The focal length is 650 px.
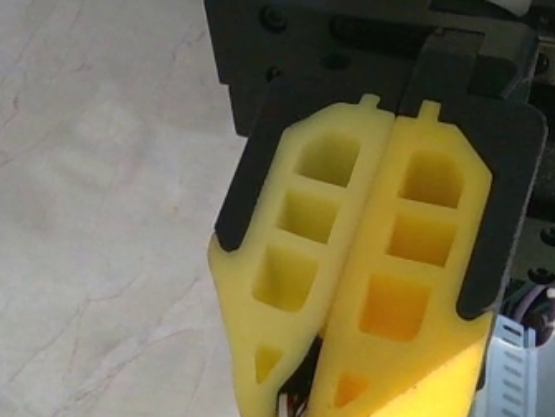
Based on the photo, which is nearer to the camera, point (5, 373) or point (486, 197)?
point (486, 197)

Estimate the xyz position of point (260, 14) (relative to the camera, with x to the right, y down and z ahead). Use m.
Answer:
(-0.004, -0.041, 0.140)

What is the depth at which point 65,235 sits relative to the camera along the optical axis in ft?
1.12

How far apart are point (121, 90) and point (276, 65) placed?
0.912ft

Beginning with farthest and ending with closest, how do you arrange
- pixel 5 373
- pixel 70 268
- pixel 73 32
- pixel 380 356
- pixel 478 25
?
pixel 73 32 → pixel 70 268 → pixel 5 373 → pixel 478 25 → pixel 380 356

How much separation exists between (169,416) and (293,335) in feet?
0.77

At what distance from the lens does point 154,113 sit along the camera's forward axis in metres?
0.41

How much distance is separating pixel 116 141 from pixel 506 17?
0.29 meters

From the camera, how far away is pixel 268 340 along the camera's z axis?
107 millimetres

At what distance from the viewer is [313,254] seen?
111 millimetres

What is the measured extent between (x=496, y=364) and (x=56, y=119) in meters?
0.32

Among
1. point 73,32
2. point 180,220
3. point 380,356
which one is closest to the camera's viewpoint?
point 380,356

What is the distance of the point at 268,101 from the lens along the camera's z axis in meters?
0.12

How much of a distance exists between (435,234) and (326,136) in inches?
1.06

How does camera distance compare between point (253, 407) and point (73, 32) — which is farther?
point (73, 32)

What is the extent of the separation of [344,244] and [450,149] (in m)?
0.02

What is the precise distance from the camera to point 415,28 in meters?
0.13

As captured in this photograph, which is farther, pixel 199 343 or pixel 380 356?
pixel 199 343

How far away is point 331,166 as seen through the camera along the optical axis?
4.81 inches

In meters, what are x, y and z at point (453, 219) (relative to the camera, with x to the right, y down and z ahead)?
(0.029, 0.002, 0.107)

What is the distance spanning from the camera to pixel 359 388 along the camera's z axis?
0.331 feet

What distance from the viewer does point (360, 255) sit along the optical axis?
10.8 centimetres

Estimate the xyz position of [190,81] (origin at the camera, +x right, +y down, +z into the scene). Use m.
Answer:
(-0.057, -0.083, 0.434)
